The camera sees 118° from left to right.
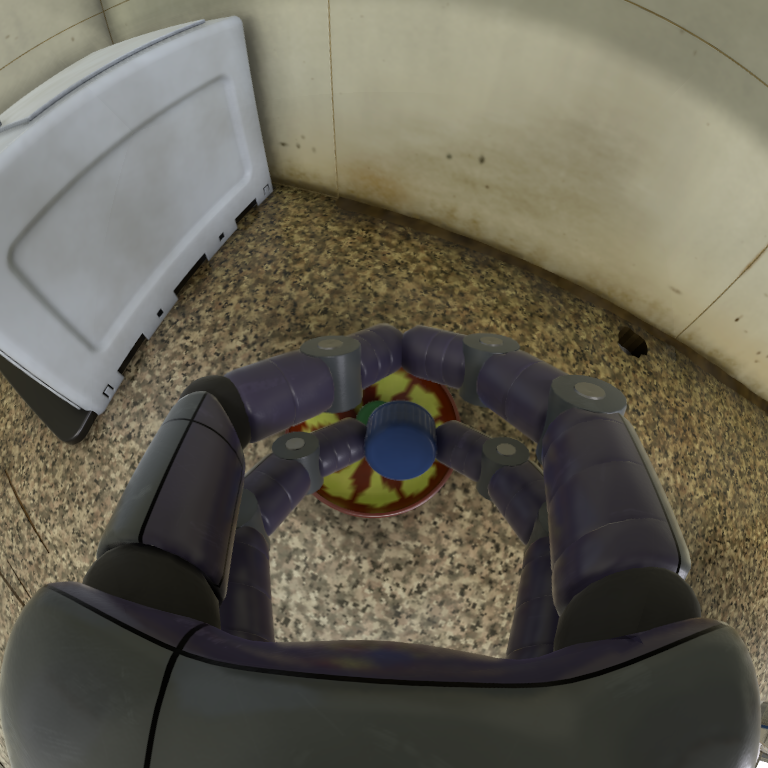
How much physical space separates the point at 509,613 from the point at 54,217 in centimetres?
45.1

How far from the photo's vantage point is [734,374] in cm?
32.7

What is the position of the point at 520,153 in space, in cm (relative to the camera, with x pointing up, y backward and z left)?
(20.9, -27.7, -12.4)

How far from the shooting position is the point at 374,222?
0.40 meters

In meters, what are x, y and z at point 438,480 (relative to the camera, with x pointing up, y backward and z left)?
(-0.067, -0.250, -0.038)

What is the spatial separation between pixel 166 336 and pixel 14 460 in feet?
0.80

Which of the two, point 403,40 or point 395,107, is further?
point 395,107

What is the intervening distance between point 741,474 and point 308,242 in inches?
22.63

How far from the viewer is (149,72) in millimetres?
177

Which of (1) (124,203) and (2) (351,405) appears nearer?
(2) (351,405)

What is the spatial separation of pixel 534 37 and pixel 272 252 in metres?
0.33

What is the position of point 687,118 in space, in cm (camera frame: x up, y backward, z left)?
(20.5, -16.5, -23.5)

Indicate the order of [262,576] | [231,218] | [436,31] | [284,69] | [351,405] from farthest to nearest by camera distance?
[231,218] → [284,69] → [436,31] → [351,405] → [262,576]

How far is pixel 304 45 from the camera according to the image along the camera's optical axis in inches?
9.81

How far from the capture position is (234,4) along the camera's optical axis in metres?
0.21

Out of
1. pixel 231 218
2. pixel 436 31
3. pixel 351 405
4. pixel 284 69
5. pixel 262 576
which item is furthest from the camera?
pixel 231 218

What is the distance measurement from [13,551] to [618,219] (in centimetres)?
69.4

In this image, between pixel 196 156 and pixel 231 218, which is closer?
pixel 196 156

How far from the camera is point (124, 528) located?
0.04 metres

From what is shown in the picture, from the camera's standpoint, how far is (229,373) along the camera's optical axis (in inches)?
3.82

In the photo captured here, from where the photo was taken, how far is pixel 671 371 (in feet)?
1.10

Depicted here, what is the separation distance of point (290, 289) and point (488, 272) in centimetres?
20.8

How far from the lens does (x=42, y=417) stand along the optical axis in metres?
0.27
